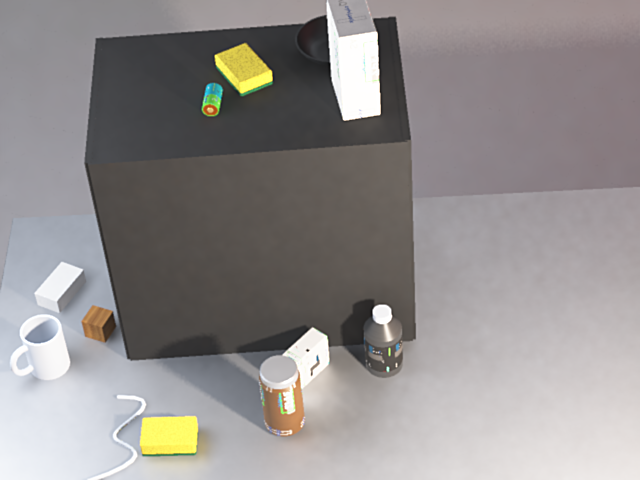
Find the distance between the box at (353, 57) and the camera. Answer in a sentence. That's 7.9 feet.
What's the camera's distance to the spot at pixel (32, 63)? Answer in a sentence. Its depth is about 14.3 feet.
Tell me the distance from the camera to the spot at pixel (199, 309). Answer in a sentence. The camera is 8.8 feet from the spot at pixel (199, 309).
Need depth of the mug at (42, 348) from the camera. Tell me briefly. Maybe 8.9 feet.
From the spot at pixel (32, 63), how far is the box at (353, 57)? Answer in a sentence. I'd say 7.0 feet.
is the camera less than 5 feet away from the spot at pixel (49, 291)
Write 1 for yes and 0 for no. 0
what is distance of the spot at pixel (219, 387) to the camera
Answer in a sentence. I'd estimate 8.9 feet.
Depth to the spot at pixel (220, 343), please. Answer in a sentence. The camera is 9.1 feet from the spot at pixel (220, 343).
